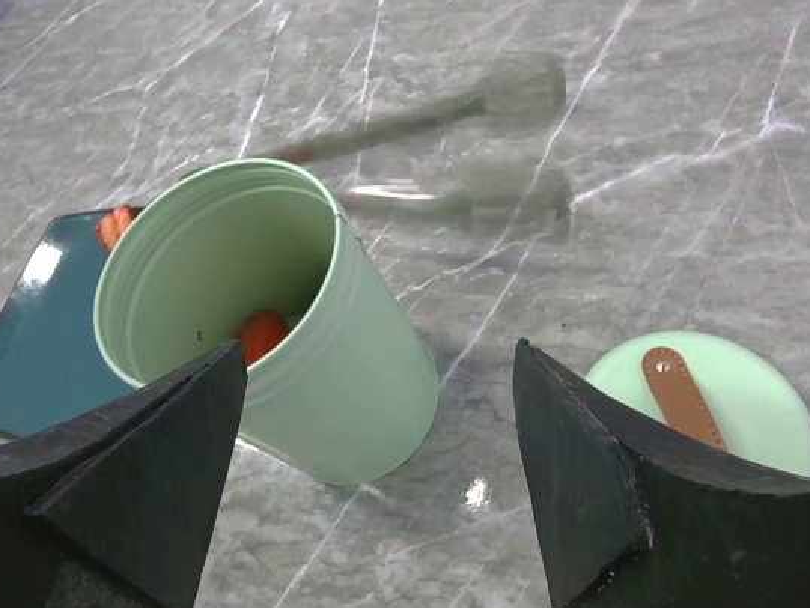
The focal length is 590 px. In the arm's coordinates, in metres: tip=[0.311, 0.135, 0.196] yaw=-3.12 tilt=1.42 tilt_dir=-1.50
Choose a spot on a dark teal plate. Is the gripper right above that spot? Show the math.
Dark teal plate: at (39, 376)
Spot straight below the gripper: (502, 498)
Offset right in the picture ≈ -0.315 m
Offset up in the picture ≈ 0.095 m
Picture right, in the arm's axes = (cos(yaw), sin(yaw)) = (cos(-3.12), sin(-3.12)) = (-1.000, -0.022)
Picture up, in the arm's axes = (-sin(yaw), cos(yaw)) = (0.022, -1.000)
Move = offset right × picture right + offset up × picture up = -0.315 × (-1.000, -0.022) + 0.095 × (0.022, -1.000) = (0.317, -0.088) m
Goal = tip + move = (0.311, 0.135) + (0.317, -0.088) = (0.628, 0.047) m
Length of the move = √(0.317² + (-0.088)²) = 0.329 m
Lined up (within 0.02 m)? 0.329 ≥ 0.02, so no
